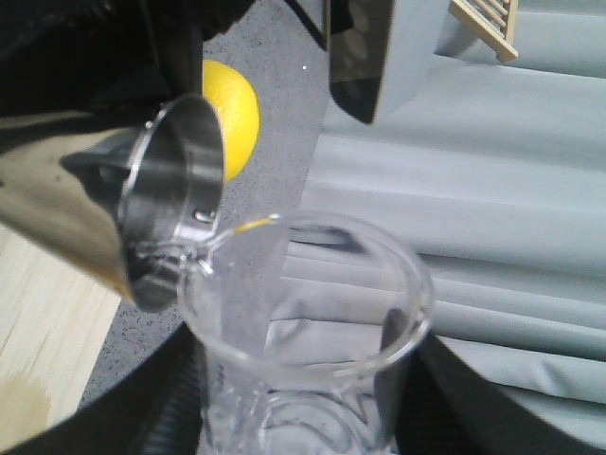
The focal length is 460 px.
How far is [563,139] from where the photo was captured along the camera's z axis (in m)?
0.676

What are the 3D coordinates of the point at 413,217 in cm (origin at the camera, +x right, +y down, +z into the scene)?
(15.0, 0.0, 65.2)

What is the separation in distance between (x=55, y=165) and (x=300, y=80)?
1.818 ft

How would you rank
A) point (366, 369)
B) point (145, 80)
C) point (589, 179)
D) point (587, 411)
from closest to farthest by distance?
point (366, 369)
point (145, 80)
point (587, 411)
point (589, 179)

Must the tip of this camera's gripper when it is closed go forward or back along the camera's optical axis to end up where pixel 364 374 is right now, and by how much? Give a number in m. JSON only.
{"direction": "back", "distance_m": 0.040}

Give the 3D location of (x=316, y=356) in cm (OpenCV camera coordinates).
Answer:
(0.3, 3.9, 13.0)

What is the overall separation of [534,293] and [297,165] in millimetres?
352

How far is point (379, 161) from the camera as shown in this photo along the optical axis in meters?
0.727

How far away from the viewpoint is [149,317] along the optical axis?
1.198 ft

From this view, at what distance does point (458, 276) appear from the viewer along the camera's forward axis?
0.632 m

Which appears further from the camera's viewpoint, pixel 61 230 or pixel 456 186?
pixel 456 186

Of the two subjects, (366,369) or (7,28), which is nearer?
(366,369)

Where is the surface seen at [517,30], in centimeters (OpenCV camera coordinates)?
(33.6, -29.7, 74.6)

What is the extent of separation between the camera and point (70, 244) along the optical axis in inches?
3.94

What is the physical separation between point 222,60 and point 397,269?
0.359 metres

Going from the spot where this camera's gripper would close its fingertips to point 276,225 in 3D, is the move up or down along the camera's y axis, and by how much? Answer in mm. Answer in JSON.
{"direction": "up", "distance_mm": 30}

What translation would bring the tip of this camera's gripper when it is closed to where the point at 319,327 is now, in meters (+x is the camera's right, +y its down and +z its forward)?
(0.003, -0.002, 0.009)

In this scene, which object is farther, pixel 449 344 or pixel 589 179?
pixel 589 179

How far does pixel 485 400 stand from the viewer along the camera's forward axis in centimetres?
7.6

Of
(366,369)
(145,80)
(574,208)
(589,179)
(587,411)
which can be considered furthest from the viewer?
(589,179)

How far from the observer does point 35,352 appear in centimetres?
24.0

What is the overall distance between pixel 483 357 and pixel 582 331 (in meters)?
0.116

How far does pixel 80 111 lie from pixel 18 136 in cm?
1.4

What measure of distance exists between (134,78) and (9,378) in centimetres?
17.9

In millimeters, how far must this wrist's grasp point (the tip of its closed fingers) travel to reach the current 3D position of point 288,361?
16

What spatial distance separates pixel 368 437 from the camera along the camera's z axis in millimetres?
96

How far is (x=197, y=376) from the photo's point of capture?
95 mm
